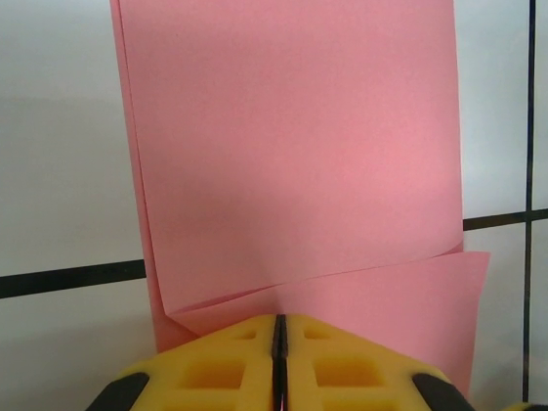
Operator: Tell me the gap between the fingertips and the pink sheet located at (290, 90). In centimeters, please.
Robot: It's 5.8 centimeters.
